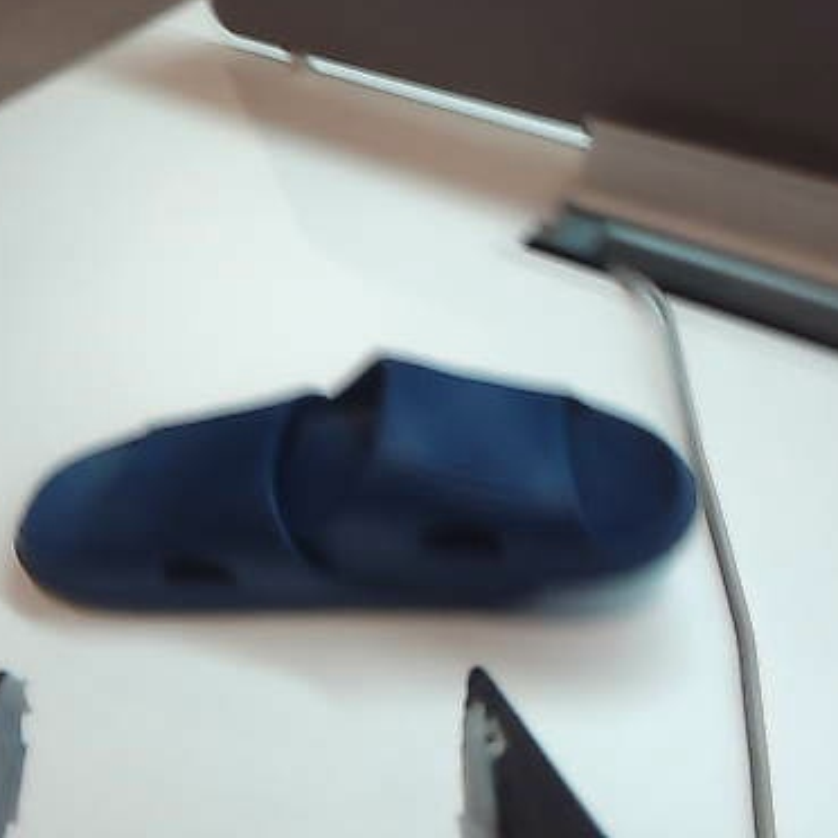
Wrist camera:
lateral move to align with the slippers located at column 361, row 489: 0.013 m right
fingertip plane to the slippers located at column 361, row 489: 0.273 m
